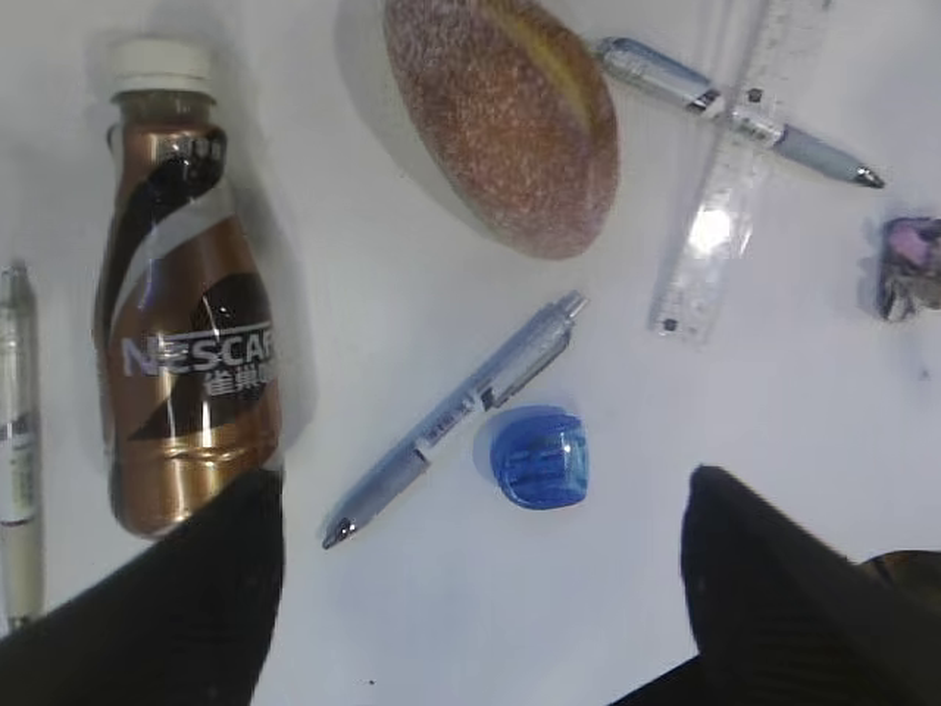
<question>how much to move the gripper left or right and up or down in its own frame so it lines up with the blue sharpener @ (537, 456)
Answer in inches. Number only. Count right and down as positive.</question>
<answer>[0.9, 3.2]</answer>
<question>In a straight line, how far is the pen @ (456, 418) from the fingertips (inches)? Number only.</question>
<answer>6.7</answer>
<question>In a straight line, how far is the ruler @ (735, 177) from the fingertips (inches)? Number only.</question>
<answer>9.1</answer>
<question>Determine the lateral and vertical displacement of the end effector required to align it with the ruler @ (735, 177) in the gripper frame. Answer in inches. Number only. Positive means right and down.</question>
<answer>[4.2, -0.9]</answer>
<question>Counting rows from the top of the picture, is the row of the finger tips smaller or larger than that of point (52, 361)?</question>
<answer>larger</answer>
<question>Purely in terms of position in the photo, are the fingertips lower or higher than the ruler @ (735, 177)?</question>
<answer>lower</answer>
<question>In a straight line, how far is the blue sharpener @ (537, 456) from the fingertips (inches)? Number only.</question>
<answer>6.9</answer>
